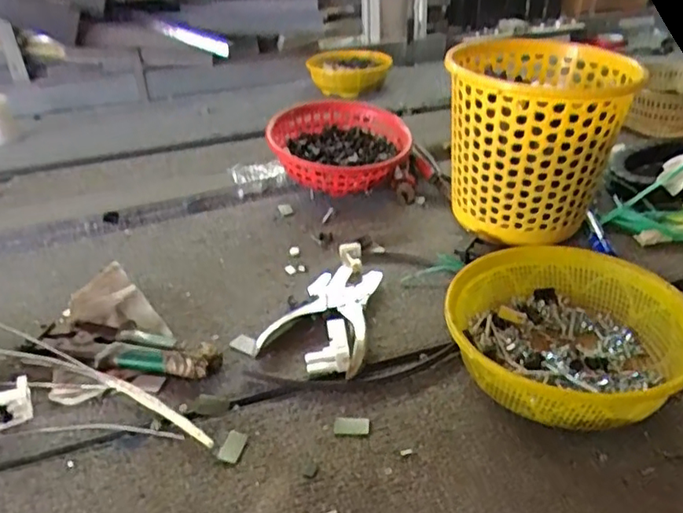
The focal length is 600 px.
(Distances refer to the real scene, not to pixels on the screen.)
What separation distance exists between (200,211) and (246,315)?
0.933ft

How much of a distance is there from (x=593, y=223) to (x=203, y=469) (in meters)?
0.523

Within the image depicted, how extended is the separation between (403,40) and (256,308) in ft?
5.397

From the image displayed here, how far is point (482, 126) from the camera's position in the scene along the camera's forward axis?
2.075 feet

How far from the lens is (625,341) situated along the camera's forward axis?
20.87 inches

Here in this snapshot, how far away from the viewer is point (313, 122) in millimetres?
919

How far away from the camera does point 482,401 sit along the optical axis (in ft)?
1.636

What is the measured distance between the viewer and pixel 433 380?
52.4 centimetres

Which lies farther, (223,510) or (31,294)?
(31,294)

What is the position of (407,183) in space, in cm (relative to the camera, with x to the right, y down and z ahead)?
(9.5, -10.4, 86.1)

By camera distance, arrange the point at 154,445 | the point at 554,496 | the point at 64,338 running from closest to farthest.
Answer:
the point at 554,496
the point at 154,445
the point at 64,338

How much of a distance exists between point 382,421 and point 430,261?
24.6cm

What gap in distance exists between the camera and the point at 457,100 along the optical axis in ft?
2.115

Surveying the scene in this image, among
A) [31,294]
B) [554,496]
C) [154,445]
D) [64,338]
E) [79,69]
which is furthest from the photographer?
[79,69]

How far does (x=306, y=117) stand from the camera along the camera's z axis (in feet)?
2.963

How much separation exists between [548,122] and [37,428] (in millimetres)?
541

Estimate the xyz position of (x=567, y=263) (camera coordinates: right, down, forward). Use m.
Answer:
(0.215, 0.006, 0.573)

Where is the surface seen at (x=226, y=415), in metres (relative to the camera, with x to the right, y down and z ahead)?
(-0.094, 0.131, 0.494)

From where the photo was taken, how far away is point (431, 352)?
0.553 meters

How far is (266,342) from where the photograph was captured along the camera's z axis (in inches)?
22.06

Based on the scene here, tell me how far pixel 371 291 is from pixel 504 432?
21.8 centimetres

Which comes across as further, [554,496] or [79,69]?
[79,69]

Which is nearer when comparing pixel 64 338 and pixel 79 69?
pixel 64 338
